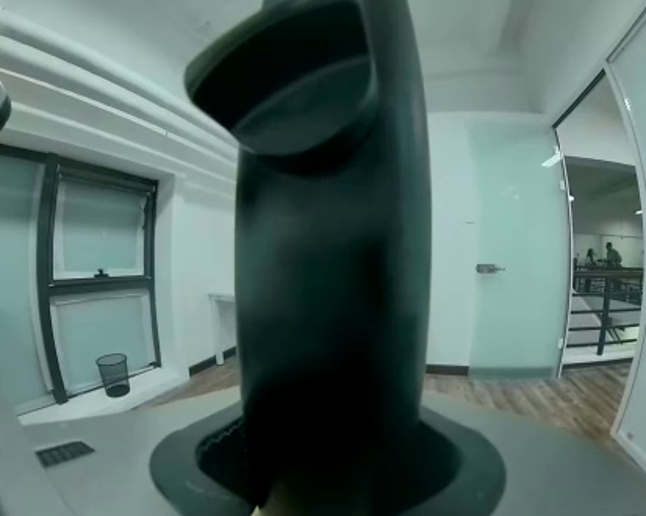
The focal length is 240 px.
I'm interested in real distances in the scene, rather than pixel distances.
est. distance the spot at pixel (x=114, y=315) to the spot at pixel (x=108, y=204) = 0.92m
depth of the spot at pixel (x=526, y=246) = 1.67m
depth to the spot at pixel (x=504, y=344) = 1.72m
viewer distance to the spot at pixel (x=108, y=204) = 1.52m
